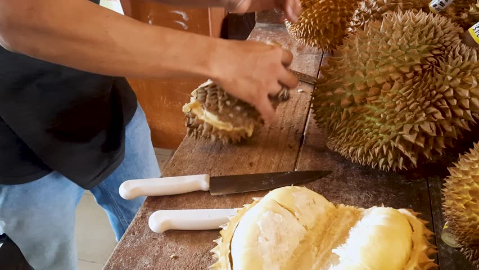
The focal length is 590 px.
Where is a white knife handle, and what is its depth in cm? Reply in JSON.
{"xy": [163, 185], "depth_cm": 79.8}
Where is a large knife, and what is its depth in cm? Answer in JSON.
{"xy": [215, 184], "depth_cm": 81.0}
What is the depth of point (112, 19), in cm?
64.8
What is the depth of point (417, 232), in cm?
66.0
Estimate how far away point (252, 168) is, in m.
0.851
